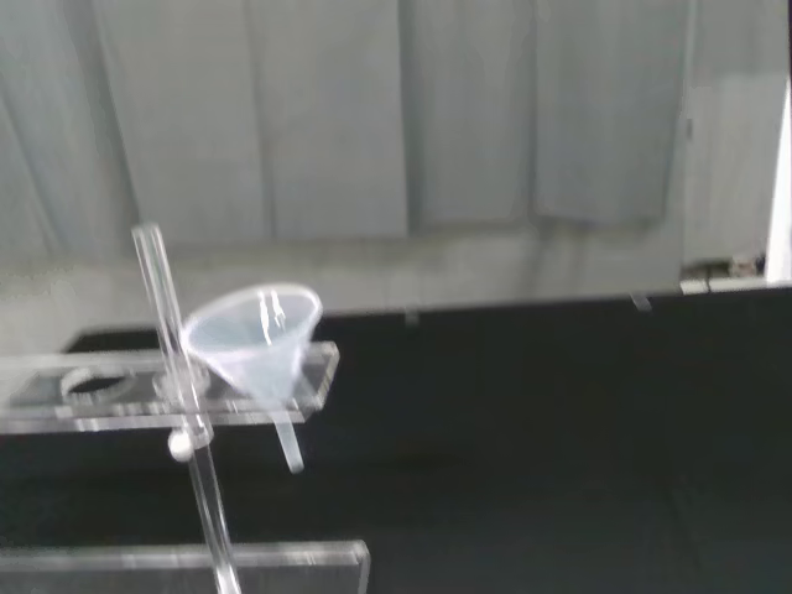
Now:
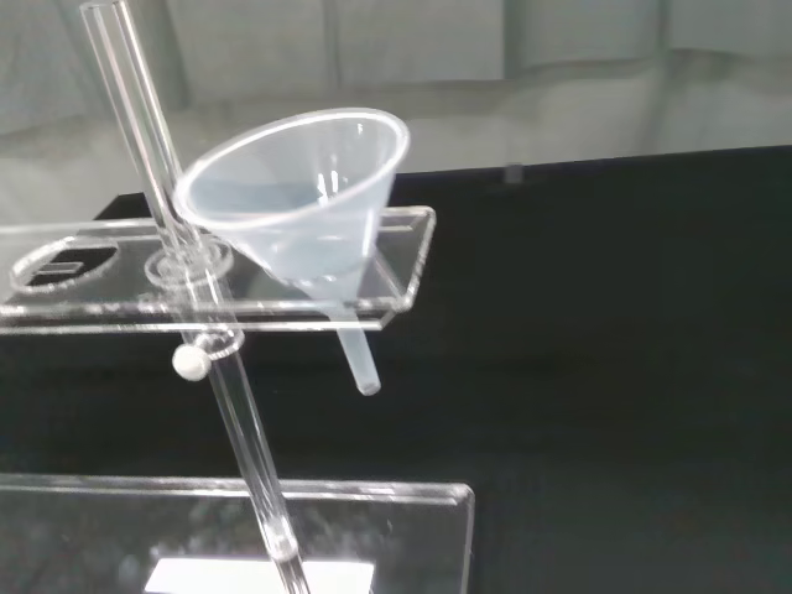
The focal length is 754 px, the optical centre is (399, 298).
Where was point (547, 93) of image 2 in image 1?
[445, 247]
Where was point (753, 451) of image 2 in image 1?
[563, 515]
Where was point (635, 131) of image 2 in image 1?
[518, 278]
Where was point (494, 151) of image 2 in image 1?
[403, 292]
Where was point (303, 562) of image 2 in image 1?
out of view
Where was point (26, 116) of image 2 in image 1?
out of view
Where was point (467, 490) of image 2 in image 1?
[364, 549]
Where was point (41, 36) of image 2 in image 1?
[12, 192]
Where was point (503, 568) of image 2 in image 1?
out of view
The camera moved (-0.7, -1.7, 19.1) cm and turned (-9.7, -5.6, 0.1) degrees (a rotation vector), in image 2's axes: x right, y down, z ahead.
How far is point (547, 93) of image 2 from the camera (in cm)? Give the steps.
Same point in image 1: (445, 247)
Lens distortion: small
Without the rotation = (445, 247) rotated by (9.7, 5.6, -0.1) degrees = (522, 114)
Shift in x = 522 − 547 = -25 px
Pixels from centre = 522 − 399 = 123 px
Depth = (focal length × move right − pixels from centre × move ahead) / shift = (754 × (-0.7) − 123 × 19.1) / (-25) = (-527.8 − 2349.3) / (-25) = -2877.1 / (-25) = 115.1 cm
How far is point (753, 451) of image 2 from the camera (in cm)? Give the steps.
Same point in image 1: (563, 515)
Lens distortion: small
Without the rotation = (563, 515) rotated by (9.7, 5.6, -0.1) degrees = (636, 385)
Shift in x = 636 − 753 = -117 px
Pixels from centre = 636 − 399 = 237 px
Depth = (focal length × move right − pixels from centre × move ahead) / shift = (754 × (-0.7) − 237 × 19.1) / (-117) = (-527.8 − 4526.7) / (-117) = -5054.5 / (-117) = 43.2 cm
